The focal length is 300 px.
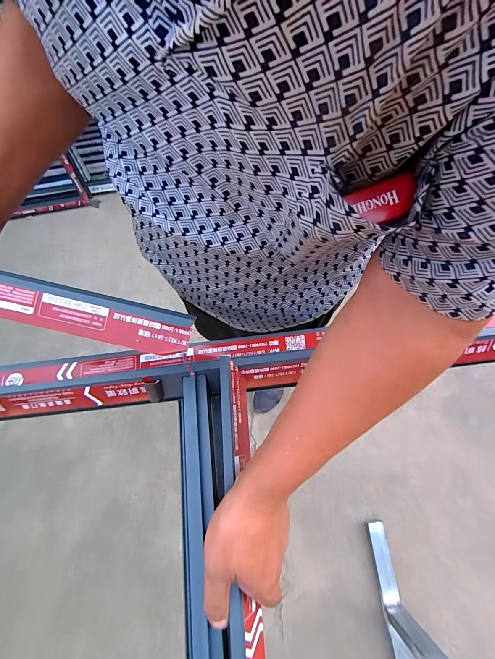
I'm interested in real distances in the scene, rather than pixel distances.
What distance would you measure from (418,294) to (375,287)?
0.034 meters

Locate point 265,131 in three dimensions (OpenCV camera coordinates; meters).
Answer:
(0.010, -0.106, 0.161)

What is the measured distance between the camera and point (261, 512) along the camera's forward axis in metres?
0.272

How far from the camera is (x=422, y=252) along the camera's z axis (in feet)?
0.651

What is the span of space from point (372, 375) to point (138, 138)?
247mm

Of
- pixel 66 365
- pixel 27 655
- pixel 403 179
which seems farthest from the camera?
pixel 27 655

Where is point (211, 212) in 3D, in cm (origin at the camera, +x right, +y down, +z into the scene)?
(-3.0, -9.8, 25.3)

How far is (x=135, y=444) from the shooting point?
119.8 centimetres

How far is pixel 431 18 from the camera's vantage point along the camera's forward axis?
0.104 metres

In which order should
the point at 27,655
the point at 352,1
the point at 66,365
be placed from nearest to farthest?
the point at 352,1 < the point at 66,365 < the point at 27,655

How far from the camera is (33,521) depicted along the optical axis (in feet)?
3.559

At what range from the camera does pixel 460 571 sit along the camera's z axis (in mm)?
988

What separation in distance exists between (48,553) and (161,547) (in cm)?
39.4

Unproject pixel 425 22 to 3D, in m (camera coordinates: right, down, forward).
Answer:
(0.063, -0.108, 0.106)

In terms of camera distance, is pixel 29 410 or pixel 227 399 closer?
pixel 227 399

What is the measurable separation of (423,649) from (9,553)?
4.261 ft

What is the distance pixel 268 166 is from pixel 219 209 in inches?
3.03

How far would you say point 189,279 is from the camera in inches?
13.72

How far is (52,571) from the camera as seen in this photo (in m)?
1.037

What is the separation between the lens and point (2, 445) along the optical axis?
4.030ft

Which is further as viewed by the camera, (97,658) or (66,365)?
(97,658)

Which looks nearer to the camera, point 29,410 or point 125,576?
point 29,410

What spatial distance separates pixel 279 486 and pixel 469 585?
3.946ft
